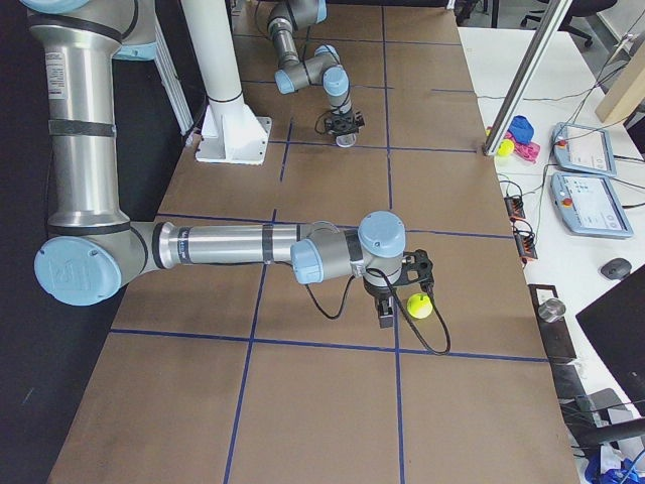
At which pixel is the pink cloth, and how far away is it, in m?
(530, 151), 1.571 m
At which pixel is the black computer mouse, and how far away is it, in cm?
(618, 267), 124.2 cm
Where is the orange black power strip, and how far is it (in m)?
(525, 241), 1.287 m
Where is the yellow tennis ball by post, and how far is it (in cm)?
(506, 146), 154.6 cm
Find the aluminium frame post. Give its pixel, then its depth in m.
(550, 21), 1.029 m
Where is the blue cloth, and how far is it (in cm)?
(521, 129), 166.1 cm
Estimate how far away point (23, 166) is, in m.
0.784
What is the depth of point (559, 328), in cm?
108.1
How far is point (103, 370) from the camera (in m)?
0.974
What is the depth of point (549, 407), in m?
0.921
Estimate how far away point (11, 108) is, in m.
0.736
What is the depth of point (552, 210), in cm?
141.4
